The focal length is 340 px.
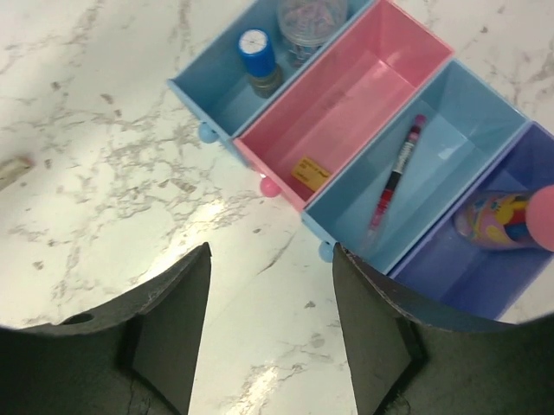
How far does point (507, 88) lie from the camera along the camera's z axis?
320mm

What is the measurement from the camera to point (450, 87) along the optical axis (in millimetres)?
277

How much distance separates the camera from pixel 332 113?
327 millimetres

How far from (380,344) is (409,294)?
0.017 meters

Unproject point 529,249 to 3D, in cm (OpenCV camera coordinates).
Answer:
(19.3, 3.2, 25.5)

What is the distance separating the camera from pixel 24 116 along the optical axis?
1.171 feet

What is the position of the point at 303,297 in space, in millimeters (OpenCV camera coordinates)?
(26, 83, 312)

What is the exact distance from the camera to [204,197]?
33.1 cm

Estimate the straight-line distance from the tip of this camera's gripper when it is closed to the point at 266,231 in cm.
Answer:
17.3

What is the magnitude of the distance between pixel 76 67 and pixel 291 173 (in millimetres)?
262

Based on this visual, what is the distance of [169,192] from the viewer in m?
0.334

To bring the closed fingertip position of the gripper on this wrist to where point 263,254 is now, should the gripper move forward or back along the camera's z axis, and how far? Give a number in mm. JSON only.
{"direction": "forward", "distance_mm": 171}

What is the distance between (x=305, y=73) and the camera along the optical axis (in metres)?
0.262

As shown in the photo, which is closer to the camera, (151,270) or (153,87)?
(151,270)

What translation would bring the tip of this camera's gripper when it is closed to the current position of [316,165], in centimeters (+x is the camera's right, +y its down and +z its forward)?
(3.9, -5.9, 15.9)

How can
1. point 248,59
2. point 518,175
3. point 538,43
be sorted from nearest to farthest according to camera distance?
point 248,59 → point 518,175 → point 538,43

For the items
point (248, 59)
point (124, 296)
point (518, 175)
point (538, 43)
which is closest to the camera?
point (124, 296)

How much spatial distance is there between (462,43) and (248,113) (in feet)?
0.725

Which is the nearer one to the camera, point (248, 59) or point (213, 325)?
point (248, 59)

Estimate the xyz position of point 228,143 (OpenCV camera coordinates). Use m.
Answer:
(-0.042, -0.057, 0.301)

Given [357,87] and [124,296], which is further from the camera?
[357,87]

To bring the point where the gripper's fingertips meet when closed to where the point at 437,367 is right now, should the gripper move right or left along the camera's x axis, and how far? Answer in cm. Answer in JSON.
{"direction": "right", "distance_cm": 2.8}

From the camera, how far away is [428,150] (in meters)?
0.315

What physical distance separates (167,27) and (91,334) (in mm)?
375

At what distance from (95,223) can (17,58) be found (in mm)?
208

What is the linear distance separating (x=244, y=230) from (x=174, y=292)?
0.739 feet

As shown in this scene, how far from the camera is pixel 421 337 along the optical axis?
0.060 metres
